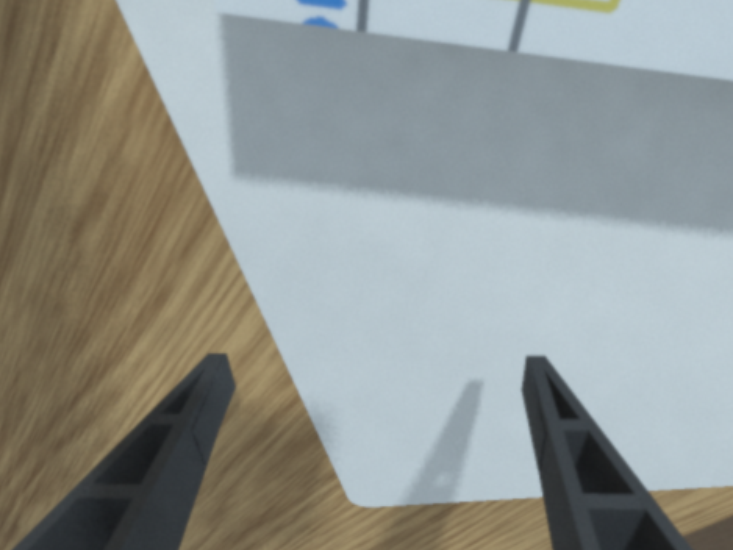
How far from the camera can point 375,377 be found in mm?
176

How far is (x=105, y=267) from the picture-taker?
0.15m

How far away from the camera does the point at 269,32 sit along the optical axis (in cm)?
10.6

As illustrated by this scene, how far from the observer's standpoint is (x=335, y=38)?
0.10m

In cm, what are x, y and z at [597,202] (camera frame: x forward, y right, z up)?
(12.6, 5.7, 1.8)

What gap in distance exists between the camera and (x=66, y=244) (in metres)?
0.15

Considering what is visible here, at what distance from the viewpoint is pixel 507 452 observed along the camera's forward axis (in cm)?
20.0

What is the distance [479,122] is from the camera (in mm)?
115

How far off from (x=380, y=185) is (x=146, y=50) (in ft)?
0.19

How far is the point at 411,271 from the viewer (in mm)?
144

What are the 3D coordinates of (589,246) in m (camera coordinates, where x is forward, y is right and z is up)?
(0.134, 0.058, 0.008)

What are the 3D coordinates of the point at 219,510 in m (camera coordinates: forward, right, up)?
(0.244, -0.064, -0.103)

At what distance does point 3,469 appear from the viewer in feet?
0.76
